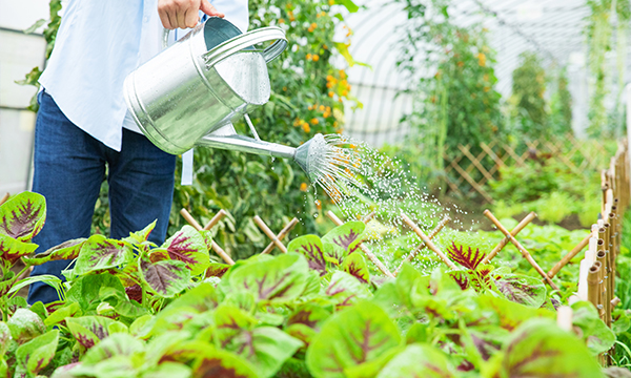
Edge to edge, the pant leg seen at (62, 185) spans 0.6 ft.
Edge to edge, the watering can spout seen at (262, 146) spans 0.1 ft.
Edge to edge, the blue jeans seen at (83, 184) spans 1.3 ft.
The camera sees the watering can seen at (207, 90) at a depth of 5.8 ft.
